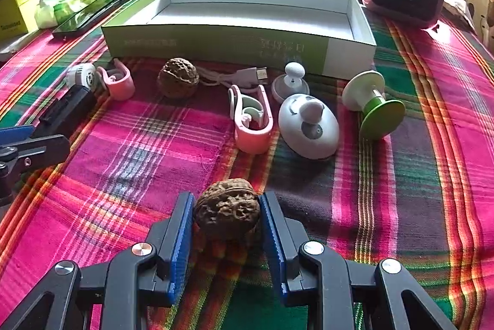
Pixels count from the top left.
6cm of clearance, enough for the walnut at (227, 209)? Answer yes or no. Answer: Yes
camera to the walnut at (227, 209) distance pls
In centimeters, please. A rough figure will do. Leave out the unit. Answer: 10
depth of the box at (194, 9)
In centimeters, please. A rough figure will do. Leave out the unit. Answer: 30
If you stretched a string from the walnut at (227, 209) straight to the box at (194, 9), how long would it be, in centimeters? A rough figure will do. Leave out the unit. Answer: 28
